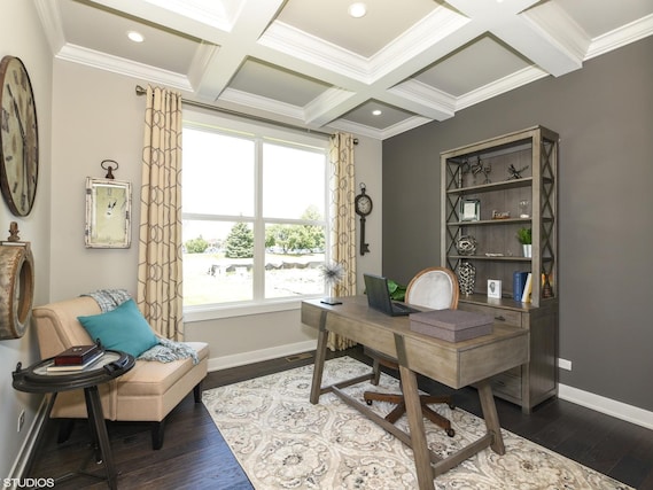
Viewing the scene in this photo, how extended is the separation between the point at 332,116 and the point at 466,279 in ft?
7.47

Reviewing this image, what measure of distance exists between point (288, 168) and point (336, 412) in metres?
2.69

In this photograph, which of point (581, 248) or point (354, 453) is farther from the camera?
point (581, 248)

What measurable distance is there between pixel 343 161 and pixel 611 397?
338 centimetres

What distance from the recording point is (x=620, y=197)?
2.47 meters

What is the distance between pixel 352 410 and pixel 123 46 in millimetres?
3466

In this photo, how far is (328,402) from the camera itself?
8.77 feet

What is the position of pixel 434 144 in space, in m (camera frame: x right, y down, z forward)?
(1.29, -1.20, 3.92)

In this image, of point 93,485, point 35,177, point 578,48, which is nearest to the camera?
point 93,485

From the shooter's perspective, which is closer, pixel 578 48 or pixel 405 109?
pixel 578 48

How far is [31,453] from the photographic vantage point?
1.96 metres

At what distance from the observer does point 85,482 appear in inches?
70.4

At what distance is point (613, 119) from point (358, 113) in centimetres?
241

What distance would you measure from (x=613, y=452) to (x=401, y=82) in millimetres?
3120

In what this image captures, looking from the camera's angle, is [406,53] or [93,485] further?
[406,53]

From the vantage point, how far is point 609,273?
2.52 metres

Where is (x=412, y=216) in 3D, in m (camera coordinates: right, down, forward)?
(1.10, -0.37, 4.19)

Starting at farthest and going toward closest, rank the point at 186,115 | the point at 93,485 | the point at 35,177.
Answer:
the point at 186,115
the point at 35,177
the point at 93,485

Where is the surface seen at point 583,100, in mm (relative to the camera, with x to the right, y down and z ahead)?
(2095, -1178, 2672)

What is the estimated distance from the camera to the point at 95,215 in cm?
283

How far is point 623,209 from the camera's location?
2.45 metres

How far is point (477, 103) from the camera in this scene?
135 inches

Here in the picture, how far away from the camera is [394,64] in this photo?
2.71 m
